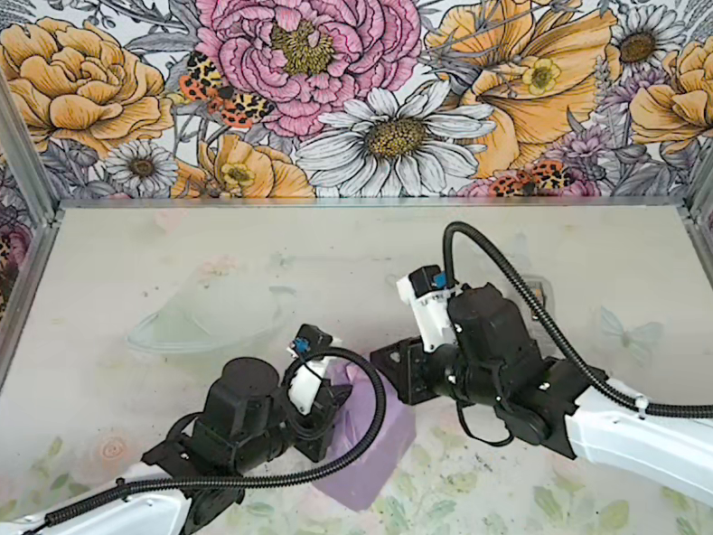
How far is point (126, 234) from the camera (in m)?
1.219
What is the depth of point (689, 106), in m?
1.144
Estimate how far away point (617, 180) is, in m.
1.273
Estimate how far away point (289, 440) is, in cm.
73.8
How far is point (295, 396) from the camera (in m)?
0.746
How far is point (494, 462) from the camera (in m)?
0.929
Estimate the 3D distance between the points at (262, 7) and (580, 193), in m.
0.683
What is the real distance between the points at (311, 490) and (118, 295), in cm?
45.8
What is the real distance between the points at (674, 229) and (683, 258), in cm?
7.0
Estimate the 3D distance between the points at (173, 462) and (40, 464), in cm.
39.3
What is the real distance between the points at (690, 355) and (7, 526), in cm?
94.8
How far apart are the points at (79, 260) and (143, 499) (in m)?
0.693
